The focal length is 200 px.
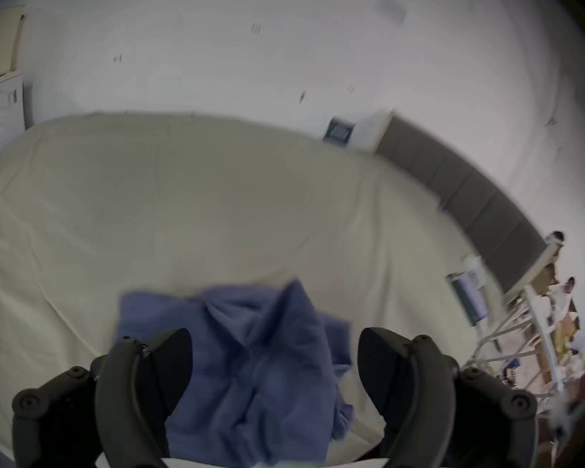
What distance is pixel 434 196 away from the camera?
878mm

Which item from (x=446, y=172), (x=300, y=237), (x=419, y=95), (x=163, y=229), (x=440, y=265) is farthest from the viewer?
(x=419, y=95)

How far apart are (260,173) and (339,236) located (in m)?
0.241

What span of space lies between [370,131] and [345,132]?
20.2 centimetres

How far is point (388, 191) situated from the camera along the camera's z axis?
717mm

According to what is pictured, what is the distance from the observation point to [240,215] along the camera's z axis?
33.9cm

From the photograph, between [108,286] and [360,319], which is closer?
[108,286]

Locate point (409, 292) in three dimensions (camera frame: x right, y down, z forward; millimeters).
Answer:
(237, 115, 361)

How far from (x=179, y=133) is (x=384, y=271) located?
0.693 meters

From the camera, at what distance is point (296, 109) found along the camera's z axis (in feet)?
3.319

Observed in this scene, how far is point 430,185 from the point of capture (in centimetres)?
90.4

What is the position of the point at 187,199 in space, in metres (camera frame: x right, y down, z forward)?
(-0.183, -0.062, 0.323)

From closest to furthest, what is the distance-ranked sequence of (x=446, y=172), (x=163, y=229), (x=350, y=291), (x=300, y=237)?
(x=163, y=229)
(x=350, y=291)
(x=300, y=237)
(x=446, y=172)

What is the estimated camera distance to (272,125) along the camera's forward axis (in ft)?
3.093

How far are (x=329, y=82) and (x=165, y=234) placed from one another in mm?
1164

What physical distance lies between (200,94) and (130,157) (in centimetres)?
68.1

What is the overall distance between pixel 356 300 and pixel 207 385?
23.4cm

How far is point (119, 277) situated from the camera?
184mm

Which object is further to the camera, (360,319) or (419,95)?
(419,95)

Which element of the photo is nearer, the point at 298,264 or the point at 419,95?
the point at 298,264

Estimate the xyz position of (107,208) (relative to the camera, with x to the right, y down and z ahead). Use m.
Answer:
(-0.301, -0.044, 0.240)

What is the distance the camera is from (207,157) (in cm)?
45.5

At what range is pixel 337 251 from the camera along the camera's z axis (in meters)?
0.360
